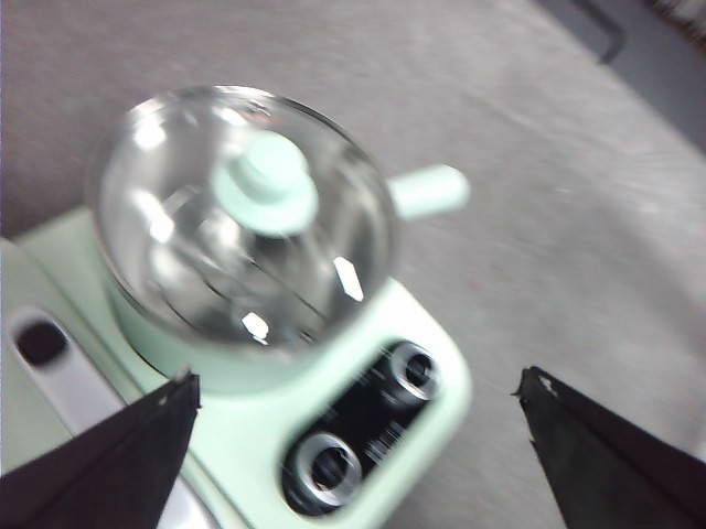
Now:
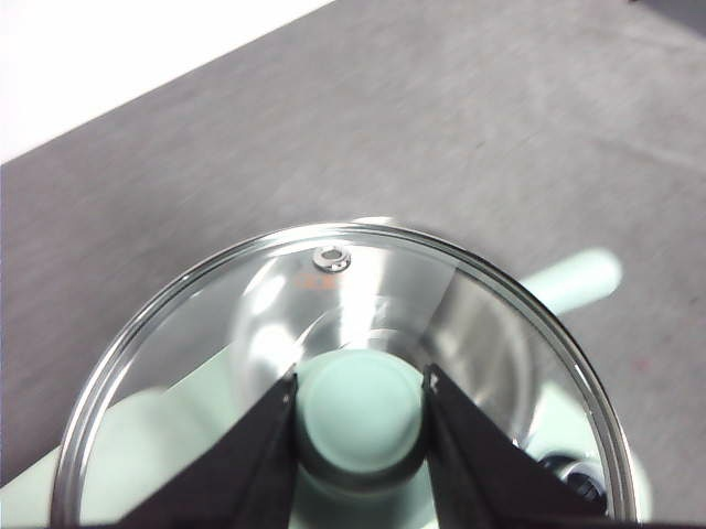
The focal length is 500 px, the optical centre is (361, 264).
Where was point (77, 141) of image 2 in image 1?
out of view
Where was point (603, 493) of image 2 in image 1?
moved
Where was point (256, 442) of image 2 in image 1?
on the gripper
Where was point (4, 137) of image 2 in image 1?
out of view
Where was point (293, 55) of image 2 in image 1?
out of view
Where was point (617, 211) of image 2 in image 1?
[472, 157]
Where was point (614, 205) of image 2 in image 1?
[471, 152]
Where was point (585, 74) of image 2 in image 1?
[462, 33]
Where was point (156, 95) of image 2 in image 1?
out of view
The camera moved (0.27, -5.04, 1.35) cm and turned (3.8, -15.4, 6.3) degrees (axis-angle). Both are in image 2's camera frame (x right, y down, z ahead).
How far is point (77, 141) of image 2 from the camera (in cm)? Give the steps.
Same point in image 1: out of view, so can't triangulate
Depth by eye: about 49.2 cm
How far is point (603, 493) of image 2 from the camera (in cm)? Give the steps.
Same point in image 1: it moved, so can't triangulate
Depth by eye: about 14.6 cm
